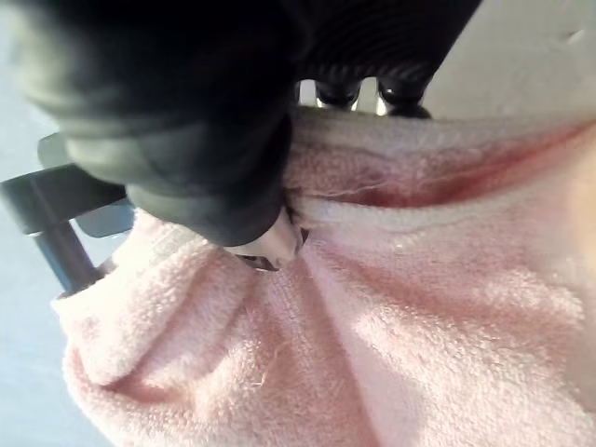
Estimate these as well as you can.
Q1. How far away does the spot at pixel (584, 152) sit from the point where this was shot? Answer in centimetres. Number only.
A1. 12.9

Q2. Can you tell how far the spot at pixel (564, 107) is from the camera? Answer in centimetres. Number only.
A2. 13.3

Q3. Between the spot at pixel (207, 226) and the spot at pixel (85, 208), what's closest to the camera?
A3. spot at pixel (207, 226)

Q4. Of the two, the spot at pixel (563, 115) and the spot at pixel (274, 244), which one is farther back?
A4. spot at pixel (563, 115)

Q5. Please report the distance between the lens and the spot at pixel (575, 230). Answer in centimetres. Number only.
A5. 13.3

Q6. What is the direct line distance between the spot at pixel (207, 226) and the spot at pixel (85, 208)? Answer in centimetres. Number only.
A6. 12.9

Q7. Between the spot at pixel (575, 230) and the spot at pixel (274, 244), how far is it? Answer in centimetres. Number only.
A7. 14.9

Q8. If you measured straight from the spot at pixel (584, 152) to the spot at pixel (564, 107) with a ruler, what would you get? Answer in centimetres. Number only.
A8. 2.4

